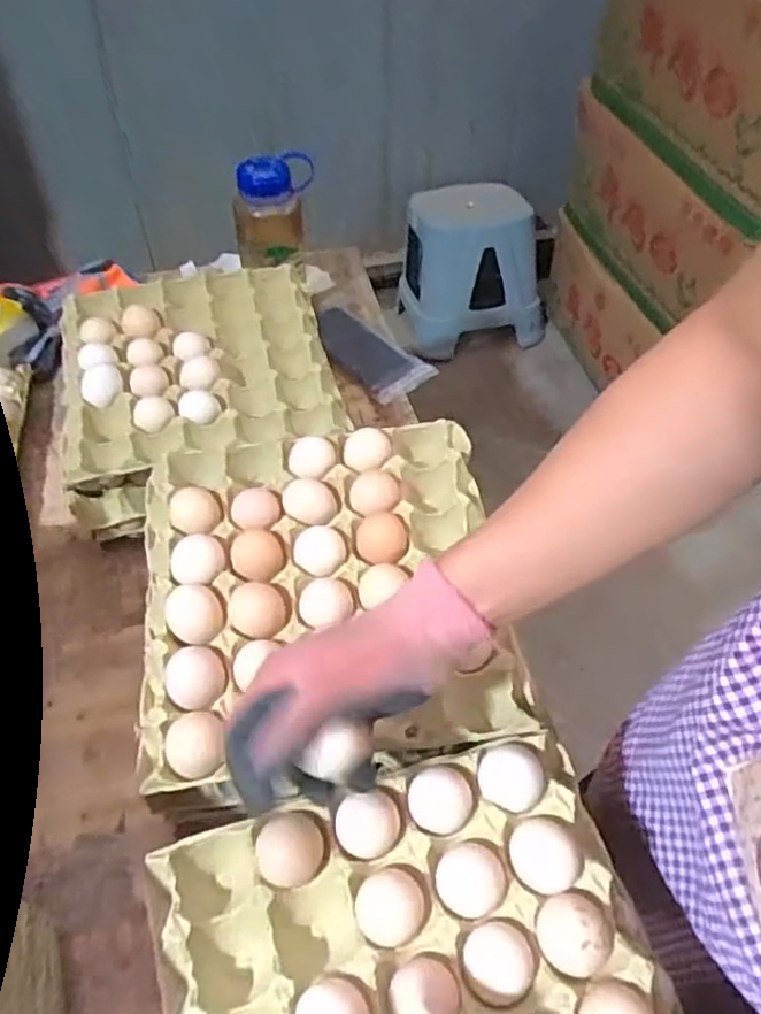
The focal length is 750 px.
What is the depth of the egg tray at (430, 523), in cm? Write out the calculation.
Edges: (137, 768), (535, 702)
Real span ~ 32.5 cm
Span in pixels = sqrt((535 - 137)**2 + (768 - 702)**2) = 403 px
Depth = focal length * real span / span in pixels = 750 * 32.5 / 403 = 60.5 cm
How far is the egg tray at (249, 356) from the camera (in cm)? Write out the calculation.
Edges: (63, 444), (334, 376)
Real span ~ 30.3 cm
Span in pixels = sqrt((334 - 63)**2 + (444 - 376)**2) = 279 px
Depth = focal length * real span / span in pixels = 750 * 30.3 / 279 = 81.5 cm
